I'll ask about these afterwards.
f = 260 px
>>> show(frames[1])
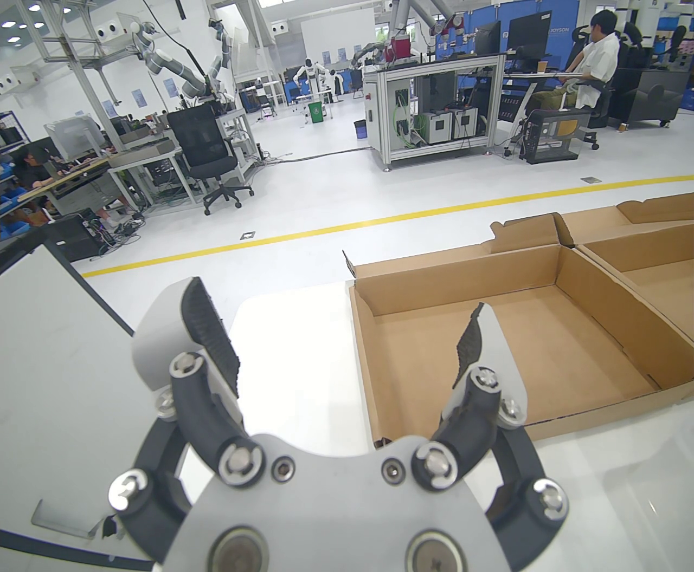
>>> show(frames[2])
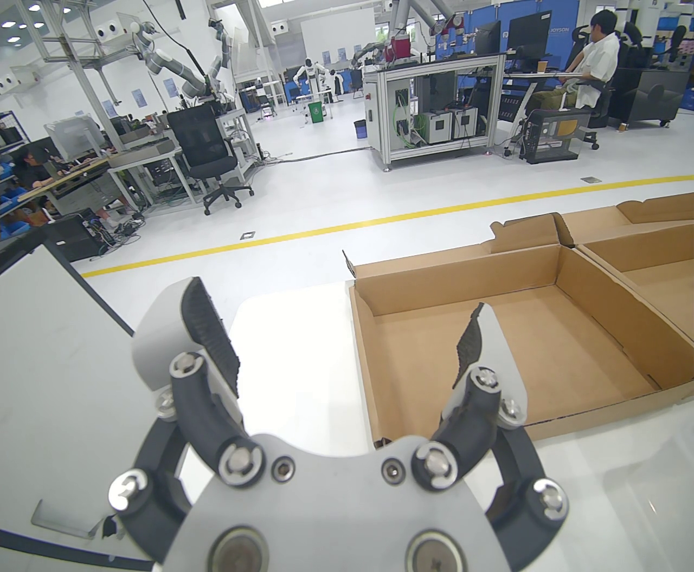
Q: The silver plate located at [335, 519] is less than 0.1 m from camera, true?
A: Yep
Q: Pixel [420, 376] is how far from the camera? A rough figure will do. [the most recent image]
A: 0.3 m
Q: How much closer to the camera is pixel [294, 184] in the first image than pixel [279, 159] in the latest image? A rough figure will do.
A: 0.9 m
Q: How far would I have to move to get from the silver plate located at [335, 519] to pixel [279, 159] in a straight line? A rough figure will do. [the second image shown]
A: 4.6 m
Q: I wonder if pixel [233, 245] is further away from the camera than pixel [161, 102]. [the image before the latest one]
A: Nope
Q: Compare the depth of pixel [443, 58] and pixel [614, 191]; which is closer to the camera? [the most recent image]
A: Pixel [614, 191]
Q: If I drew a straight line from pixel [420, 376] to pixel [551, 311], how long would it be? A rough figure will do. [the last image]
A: 0.2 m
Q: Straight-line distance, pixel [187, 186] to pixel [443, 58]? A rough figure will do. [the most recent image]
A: 3.2 m
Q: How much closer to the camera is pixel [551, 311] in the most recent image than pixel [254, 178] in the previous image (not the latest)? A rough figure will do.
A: 3.2 m
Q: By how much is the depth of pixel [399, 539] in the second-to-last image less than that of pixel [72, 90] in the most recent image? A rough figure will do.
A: 3.1 m
